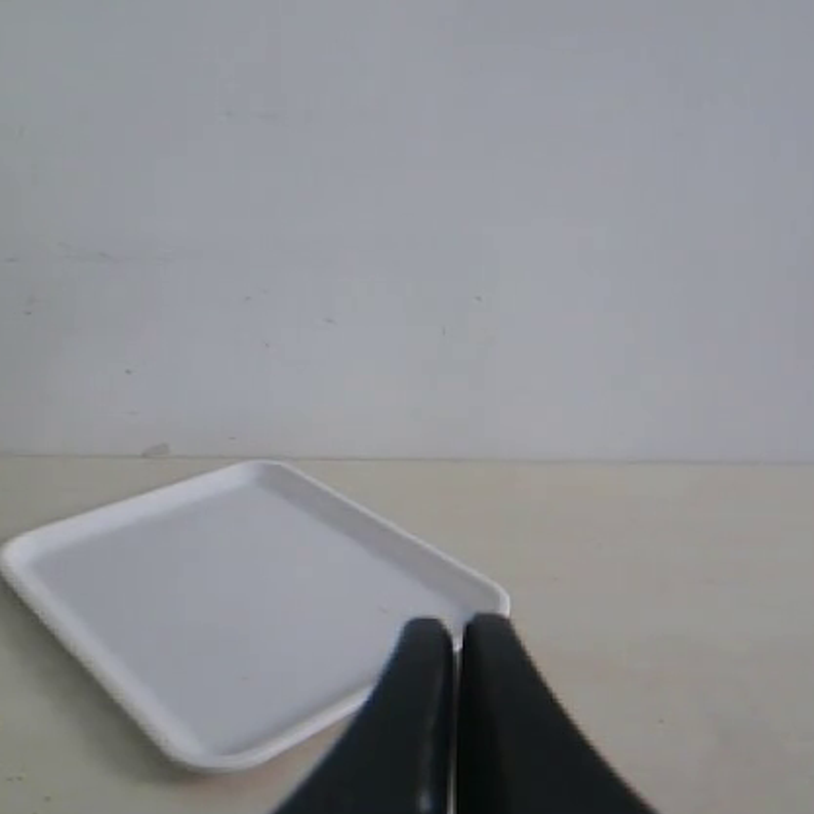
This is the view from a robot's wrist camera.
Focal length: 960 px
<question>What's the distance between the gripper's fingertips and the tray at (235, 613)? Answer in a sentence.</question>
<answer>From the fingertips, the distance to the tray at (235, 613) comes to 42.4 cm.</answer>
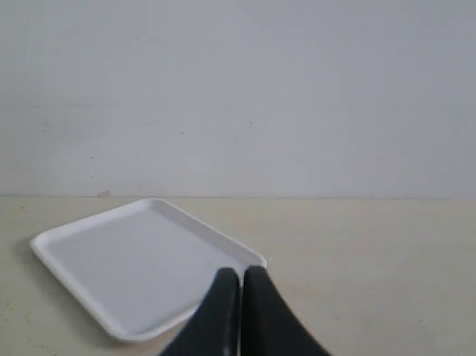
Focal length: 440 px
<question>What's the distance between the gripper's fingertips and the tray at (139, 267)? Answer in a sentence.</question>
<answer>From the fingertips, the distance to the tray at (139, 267) comes to 43.2 cm.</answer>
